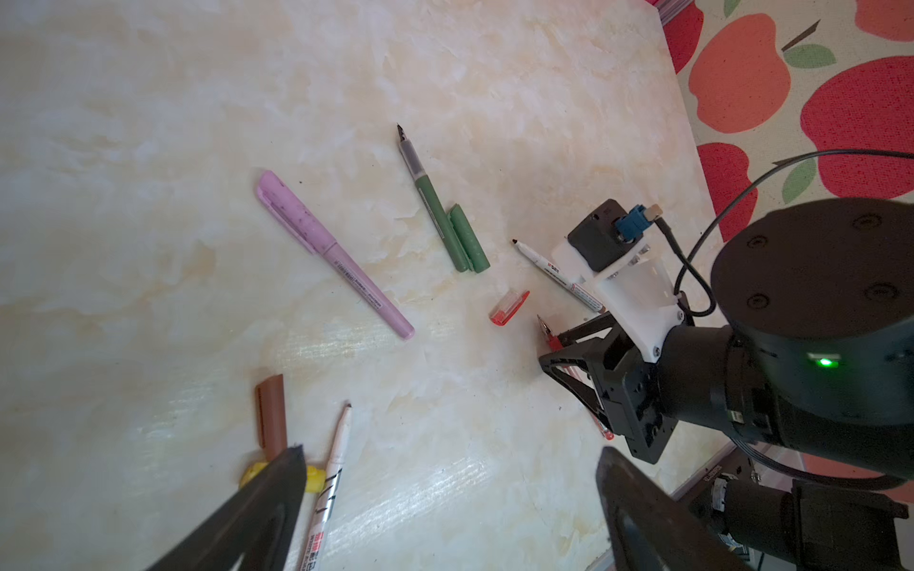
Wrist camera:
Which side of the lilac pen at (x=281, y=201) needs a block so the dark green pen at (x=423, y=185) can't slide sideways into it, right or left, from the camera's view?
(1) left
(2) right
2
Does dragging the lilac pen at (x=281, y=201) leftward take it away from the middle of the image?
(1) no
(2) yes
2
